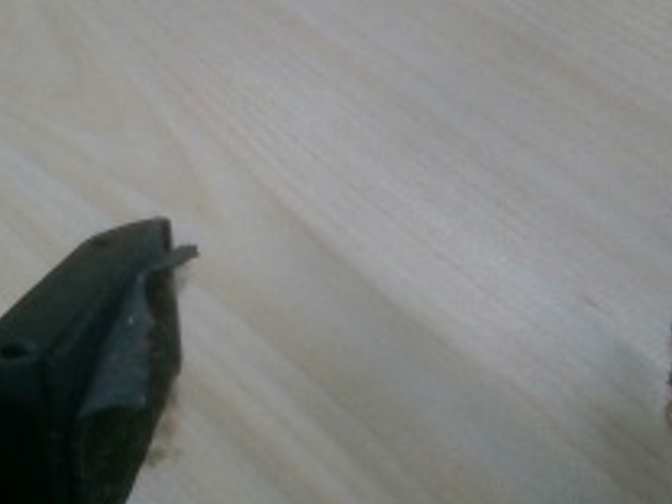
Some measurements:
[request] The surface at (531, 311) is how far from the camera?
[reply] 12.8 centimetres.
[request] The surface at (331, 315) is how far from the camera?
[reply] 13.4 centimetres.
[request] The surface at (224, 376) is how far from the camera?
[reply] 13.3 centimetres.
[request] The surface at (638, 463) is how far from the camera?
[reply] 11.6 centimetres.
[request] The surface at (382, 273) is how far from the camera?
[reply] 13.5 centimetres.
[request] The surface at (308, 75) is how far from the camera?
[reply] 15.4 centimetres.
